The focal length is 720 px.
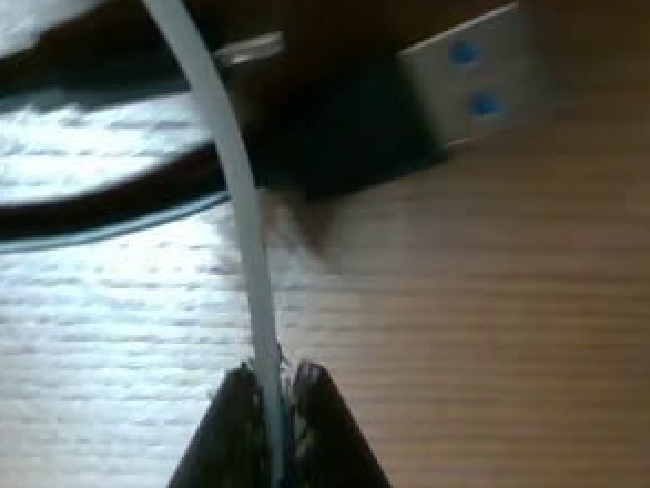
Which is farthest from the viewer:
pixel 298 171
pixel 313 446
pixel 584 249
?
pixel 584 249

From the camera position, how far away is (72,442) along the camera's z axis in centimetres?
13.1

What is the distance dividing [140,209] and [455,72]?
0.046m

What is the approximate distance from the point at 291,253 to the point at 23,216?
0.039 meters

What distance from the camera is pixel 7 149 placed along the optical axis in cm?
9.1

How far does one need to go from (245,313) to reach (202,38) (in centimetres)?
4.7

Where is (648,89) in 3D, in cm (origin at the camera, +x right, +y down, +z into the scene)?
(4.3, -2.1, 9.8)

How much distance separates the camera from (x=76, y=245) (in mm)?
99

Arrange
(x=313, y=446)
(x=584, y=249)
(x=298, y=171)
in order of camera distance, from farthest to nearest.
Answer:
1. (x=584, y=249)
2. (x=298, y=171)
3. (x=313, y=446)

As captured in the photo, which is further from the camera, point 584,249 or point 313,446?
point 584,249

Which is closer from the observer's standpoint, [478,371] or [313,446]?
[313,446]

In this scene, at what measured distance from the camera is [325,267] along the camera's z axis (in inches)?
4.35

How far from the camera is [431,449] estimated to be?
0.144 metres

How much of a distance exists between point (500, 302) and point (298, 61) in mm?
55

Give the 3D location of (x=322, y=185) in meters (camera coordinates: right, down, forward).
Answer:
(0.000, -0.008, 0.094)

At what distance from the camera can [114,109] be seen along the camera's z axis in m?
0.089

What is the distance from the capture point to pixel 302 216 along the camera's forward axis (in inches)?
4.09

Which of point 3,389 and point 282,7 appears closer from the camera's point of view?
point 282,7

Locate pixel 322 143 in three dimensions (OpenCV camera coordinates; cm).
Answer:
(0.0, -1.3, 9.0)

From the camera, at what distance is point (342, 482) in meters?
0.066

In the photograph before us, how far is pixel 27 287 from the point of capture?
0.106 m

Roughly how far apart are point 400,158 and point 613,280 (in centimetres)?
5.1
